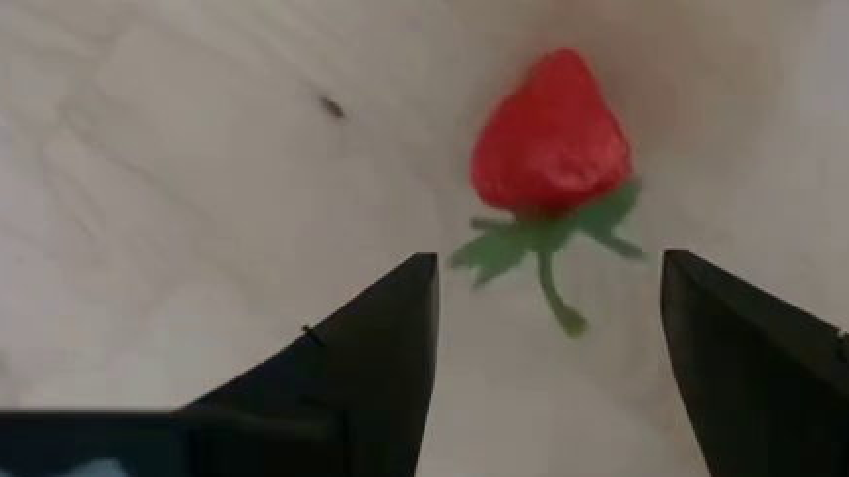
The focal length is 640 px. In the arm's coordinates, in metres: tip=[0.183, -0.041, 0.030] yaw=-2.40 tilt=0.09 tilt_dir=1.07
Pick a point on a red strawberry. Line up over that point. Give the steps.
Red strawberry: pixel (544, 138)
Spot straight below the gripper: (549, 227)
Error right in the picture: about -0.001 m
Error up in the picture: about 0.018 m
Picture right, in the arm's axes = (cos(yaw), sin(yaw)) = (cos(-2.40), sin(-2.40)) = (-0.737, -0.675)
Picture up, in the arm's axes = (-sin(yaw), cos(yaw)) = (0.675, -0.737)
Move = error right * picture right + error up * picture up = -0.001 * (-0.737, -0.675) + 0.018 * (0.675, -0.737) = (0.013, -0.013) m
New position = tip + move = (0.183, -0.041) + (0.013, -0.013) = (0.196, -0.054) m
Distance to move = sqrt(0.013^2 + (-0.013)^2) = 0.018 m
Lined up before the move (within 0.02 m)? 0.018 < 0.02, so yes
